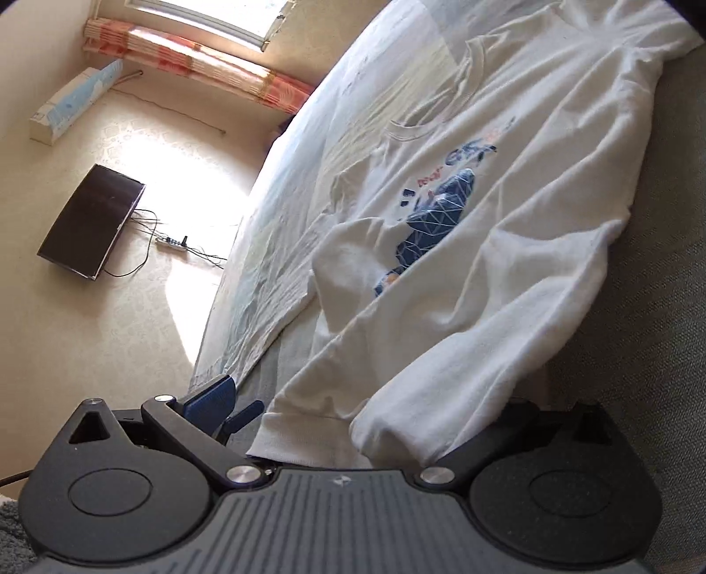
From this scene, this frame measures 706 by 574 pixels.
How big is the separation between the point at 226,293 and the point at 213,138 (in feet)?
6.307

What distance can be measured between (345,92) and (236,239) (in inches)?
31.73

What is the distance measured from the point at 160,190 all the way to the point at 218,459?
7.676 feet

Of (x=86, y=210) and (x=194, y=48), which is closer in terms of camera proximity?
(x=86, y=210)

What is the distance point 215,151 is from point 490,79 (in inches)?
99.01

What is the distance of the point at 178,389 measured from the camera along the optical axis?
1605mm

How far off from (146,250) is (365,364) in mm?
1956

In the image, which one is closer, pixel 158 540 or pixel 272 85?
pixel 158 540

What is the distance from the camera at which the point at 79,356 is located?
1.324m

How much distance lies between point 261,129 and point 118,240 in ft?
5.269

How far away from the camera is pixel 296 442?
0.841 feet

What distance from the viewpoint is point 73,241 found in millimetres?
1375

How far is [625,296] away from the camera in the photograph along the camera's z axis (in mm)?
107

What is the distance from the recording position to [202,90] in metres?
2.184

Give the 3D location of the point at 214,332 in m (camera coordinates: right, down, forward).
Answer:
(-0.412, 0.091, 1.006)

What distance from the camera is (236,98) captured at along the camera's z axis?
89.36 inches

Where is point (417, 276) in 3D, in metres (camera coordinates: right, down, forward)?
(0.047, -0.018, 0.205)

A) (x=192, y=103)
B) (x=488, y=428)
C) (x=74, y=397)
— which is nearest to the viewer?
(x=488, y=428)

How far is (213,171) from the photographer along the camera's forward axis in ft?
7.168

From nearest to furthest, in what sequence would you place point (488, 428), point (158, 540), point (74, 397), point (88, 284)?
point (158, 540)
point (488, 428)
point (74, 397)
point (88, 284)

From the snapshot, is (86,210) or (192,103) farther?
(192,103)

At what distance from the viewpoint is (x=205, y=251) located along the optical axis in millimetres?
1955

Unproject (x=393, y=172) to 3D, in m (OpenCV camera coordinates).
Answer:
(0.056, -0.144, 0.339)
